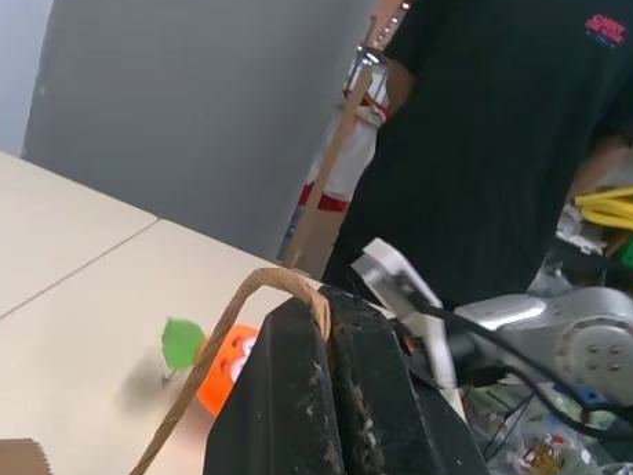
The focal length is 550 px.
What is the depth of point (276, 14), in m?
0.92
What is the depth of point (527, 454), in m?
1.42
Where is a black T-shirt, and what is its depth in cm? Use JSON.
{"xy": [524, 102], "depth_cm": 85.9}
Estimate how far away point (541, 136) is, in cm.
87.0
